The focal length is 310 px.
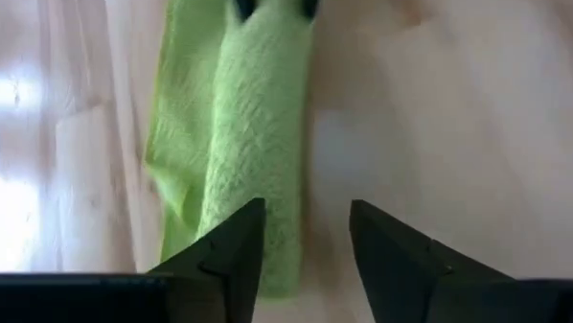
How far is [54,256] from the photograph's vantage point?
16.5 centimetres

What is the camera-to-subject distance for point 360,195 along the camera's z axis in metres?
0.14

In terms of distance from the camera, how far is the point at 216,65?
16.4cm

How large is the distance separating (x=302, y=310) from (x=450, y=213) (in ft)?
0.24

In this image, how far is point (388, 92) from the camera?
0.481 ft

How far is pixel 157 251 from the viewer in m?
0.15

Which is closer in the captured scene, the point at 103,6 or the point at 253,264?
the point at 253,264

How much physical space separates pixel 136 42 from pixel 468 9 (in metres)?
0.18

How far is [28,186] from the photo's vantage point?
0.589ft

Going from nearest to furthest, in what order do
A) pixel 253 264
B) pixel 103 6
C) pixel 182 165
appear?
1. pixel 253 264
2. pixel 182 165
3. pixel 103 6

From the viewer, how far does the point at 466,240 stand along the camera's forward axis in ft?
0.41

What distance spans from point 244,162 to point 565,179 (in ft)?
0.42

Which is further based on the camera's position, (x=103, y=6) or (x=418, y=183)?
(x=103, y=6)

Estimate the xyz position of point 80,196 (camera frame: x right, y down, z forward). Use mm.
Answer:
(-114, 20, 170)

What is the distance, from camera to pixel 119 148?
17.2 cm

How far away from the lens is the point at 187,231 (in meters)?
0.15

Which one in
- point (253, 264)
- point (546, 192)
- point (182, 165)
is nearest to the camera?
point (253, 264)

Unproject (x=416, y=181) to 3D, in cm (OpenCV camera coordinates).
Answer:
(5.6, 0.9, 13.5)

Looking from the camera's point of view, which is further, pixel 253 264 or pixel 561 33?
pixel 561 33

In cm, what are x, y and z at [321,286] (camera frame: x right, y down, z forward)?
(1.5, 5.3, 13.3)

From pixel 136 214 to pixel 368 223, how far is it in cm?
12.4

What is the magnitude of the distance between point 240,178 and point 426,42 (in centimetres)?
11.0

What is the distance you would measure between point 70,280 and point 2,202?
0.20 meters
